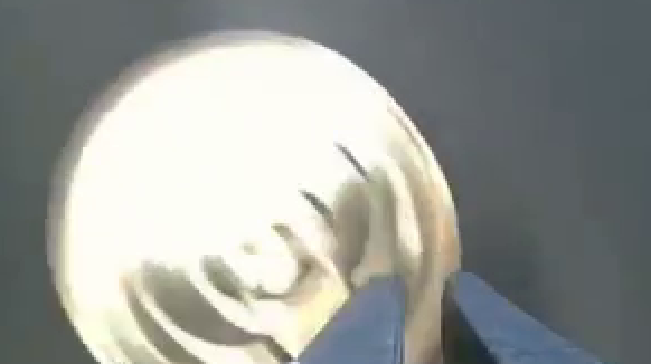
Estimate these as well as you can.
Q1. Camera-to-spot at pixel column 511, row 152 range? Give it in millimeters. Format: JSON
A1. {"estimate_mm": 205}

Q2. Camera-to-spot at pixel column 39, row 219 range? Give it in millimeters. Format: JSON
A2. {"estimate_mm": 211}

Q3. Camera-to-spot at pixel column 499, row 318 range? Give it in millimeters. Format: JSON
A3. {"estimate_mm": 86}

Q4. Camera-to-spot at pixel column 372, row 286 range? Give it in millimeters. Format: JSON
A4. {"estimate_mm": 98}

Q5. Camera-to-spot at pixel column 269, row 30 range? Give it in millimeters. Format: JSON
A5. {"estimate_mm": 210}

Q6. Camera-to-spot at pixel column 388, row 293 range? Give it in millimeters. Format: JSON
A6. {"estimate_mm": 96}

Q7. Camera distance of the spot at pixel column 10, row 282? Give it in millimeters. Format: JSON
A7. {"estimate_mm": 211}

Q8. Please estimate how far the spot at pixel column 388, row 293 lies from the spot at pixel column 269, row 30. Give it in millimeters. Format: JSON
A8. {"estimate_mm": 130}

